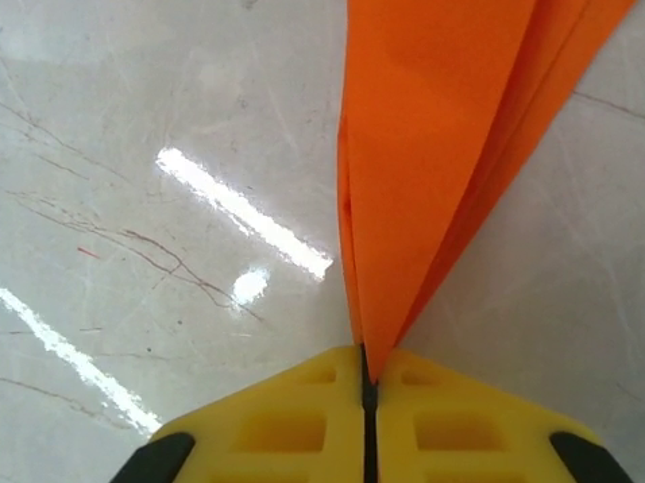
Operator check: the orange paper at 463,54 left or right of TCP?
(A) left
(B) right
B
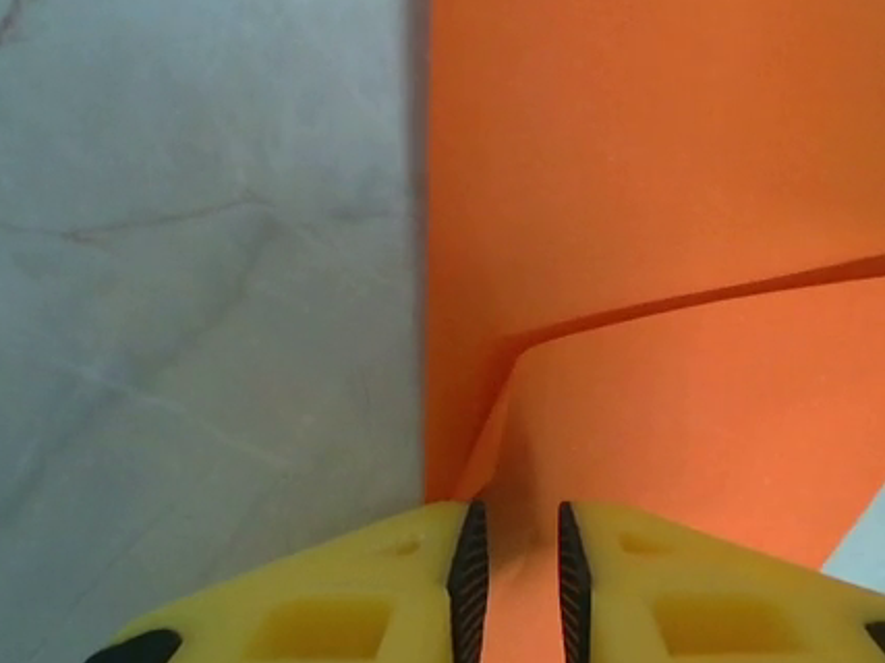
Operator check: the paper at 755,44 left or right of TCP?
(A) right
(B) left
A
